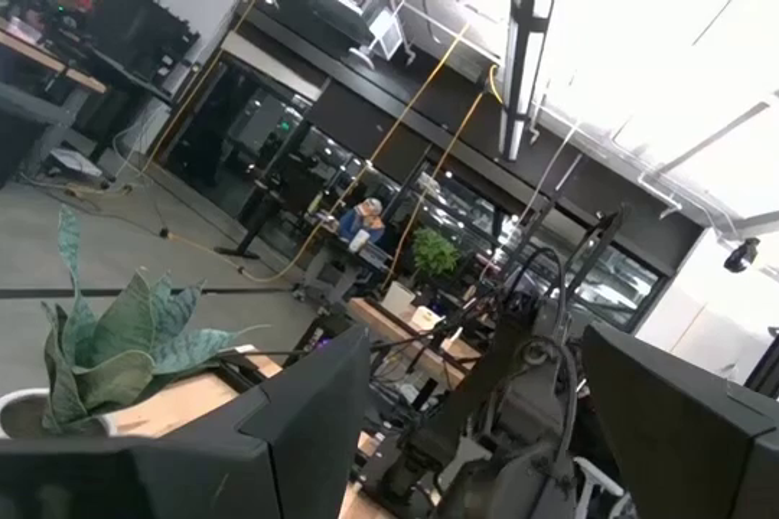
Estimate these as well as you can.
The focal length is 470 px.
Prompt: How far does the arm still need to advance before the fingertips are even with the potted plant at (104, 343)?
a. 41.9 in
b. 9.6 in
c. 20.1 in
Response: b

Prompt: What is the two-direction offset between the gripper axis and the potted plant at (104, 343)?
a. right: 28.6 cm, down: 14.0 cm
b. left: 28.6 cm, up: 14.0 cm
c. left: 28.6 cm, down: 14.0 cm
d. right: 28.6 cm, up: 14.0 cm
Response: c

